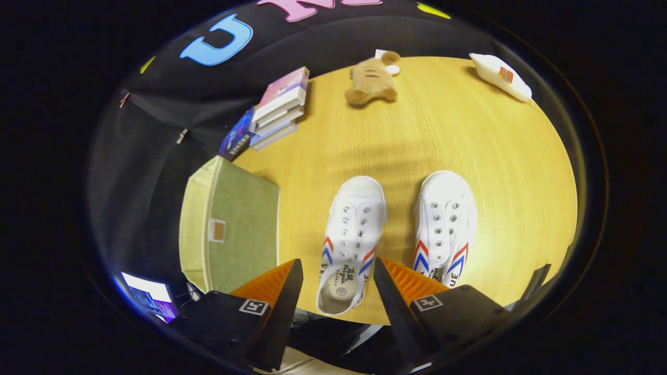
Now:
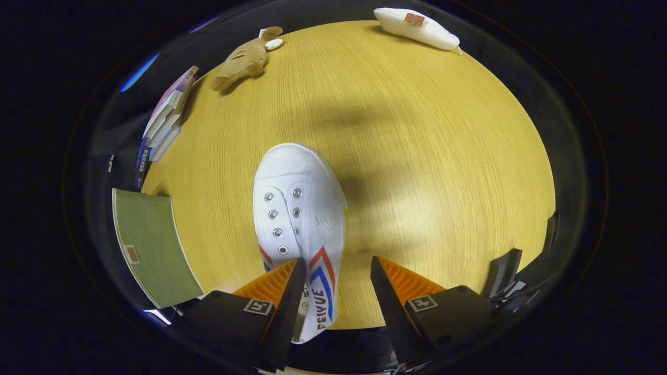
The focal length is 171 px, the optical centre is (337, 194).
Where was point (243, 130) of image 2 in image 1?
[390, 147]
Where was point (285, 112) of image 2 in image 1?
[430, 142]
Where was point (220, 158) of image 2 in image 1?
[361, 164]
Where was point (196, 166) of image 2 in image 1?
[324, 165]
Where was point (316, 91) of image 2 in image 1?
[451, 131]
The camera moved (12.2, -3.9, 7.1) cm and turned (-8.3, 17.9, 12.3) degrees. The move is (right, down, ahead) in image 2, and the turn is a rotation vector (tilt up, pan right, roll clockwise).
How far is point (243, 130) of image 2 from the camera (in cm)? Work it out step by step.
Match in image 1: (390, 147)
Lens distortion: too large to triangulate
Depth ≈ 21.8 cm
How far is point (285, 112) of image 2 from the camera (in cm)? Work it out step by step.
Match in image 1: (430, 142)
Lens distortion: too large to triangulate
Depth ≈ 20.3 cm
